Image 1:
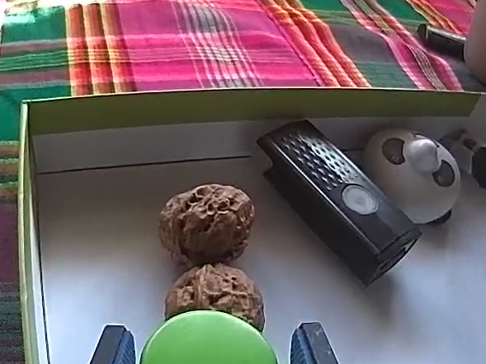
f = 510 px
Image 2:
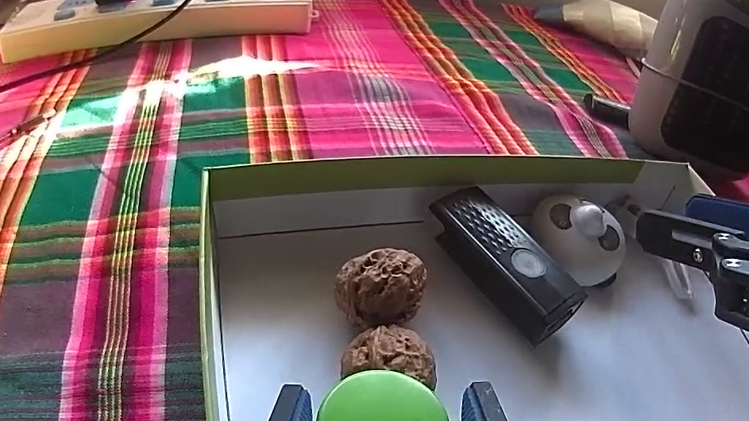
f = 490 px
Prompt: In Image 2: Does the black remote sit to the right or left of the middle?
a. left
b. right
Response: b.

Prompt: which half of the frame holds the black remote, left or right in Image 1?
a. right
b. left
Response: a.

